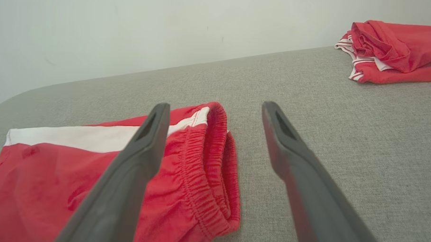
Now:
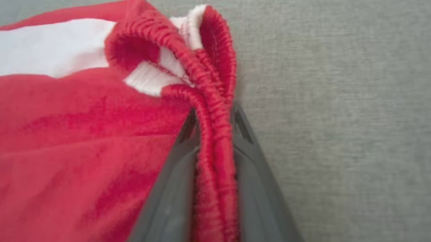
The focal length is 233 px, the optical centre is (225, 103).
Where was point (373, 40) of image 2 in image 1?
[318, 132]
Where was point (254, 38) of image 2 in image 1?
[257, 131]
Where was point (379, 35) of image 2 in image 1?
[320, 130]
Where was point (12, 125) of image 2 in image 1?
hidden
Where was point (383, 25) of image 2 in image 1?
[323, 125]
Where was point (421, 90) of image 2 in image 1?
[340, 155]
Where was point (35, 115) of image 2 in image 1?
hidden
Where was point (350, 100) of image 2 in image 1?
hidden
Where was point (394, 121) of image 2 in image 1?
[326, 170]
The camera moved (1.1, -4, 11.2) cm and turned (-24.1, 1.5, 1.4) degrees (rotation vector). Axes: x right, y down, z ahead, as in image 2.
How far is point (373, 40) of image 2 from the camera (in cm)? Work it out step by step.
Same point in image 1: (318, 132)
Lens distortion: small
Without the rotation = (318, 132) rotated by (24.1, -1.5, -1.4) degrees = (314, 30)
Shift in x = 314 - 373 = -59 px
Pixels from centre = 314 - 225 = 89 px
Depth = (focal length * move right - pixels from centre * move ahead) / shift = (233 * 1.1 - 89 * 11.2) / (-59) = (256.3 - 996.8) / (-59) = -740.5 / (-59) = 12.6 cm
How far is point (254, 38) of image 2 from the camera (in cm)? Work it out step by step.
Same point in image 1: (257, 131)
Lens distortion: small
Without the rotation = (257, 131) rotated by (24.1, -1.5, -1.4) degrees = (251, 30)
Shift in y = 30 - 38 = -8 px, too small to triangulate
Depth: about 13.5 cm
